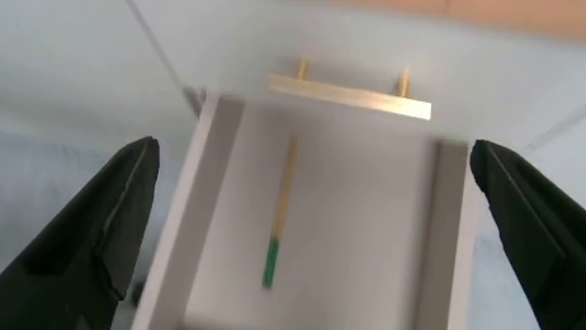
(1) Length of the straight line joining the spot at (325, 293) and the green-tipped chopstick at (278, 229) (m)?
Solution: Around 0.114 meters, point to point.
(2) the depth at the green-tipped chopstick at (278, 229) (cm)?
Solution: Depth: 61.2 centimeters.
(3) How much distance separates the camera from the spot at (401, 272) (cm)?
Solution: 59.0 centimeters.
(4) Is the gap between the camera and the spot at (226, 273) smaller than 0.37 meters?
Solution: No
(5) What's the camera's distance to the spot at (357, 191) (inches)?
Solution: Depth: 24.2 inches.
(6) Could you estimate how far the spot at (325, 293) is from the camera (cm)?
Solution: Depth: 58.7 centimeters.
